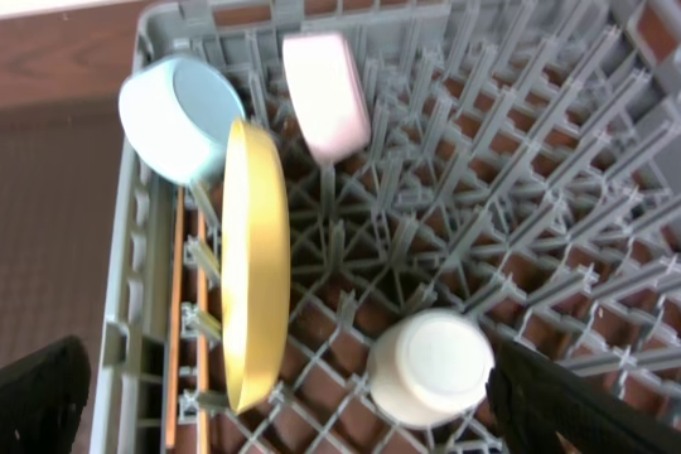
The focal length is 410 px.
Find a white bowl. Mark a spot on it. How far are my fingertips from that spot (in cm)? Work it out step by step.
Where the fingertips would meet: pixel (285, 375), depth ≈ 9.5 cm
White bowl: pixel (325, 77), depth ≈ 32.2 cm
Forward = object depth − fingertip depth = 32.2 − 9.5 = 22.7 cm
Right of the fingertips ≈ 3.2 cm
Down from the fingertips ≈ -15.1 cm
Straight-line distance = √(forward² + right² + down²) = √(22.7² + 3.2² + (-15.1)²) = 27.5 cm
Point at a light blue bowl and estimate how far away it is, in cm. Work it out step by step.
Pixel: (183, 116)
Edges: (148, 67), (219, 171)
Size in pixels = √((219 − 148)² + (171 − 67)²) = 126 px
True size ≈ 10.4 cm
Distance from the camera = focal length × true size ÷ size in pixels = 410 × 10.4 ÷ 126 = 33.8 cm
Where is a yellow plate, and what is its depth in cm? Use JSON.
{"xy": [254, 252], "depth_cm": 18.9}
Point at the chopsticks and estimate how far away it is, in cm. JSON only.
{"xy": [174, 314], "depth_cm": 35.7}
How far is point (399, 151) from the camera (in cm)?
41.9
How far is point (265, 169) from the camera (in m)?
0.21
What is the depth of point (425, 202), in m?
0.39
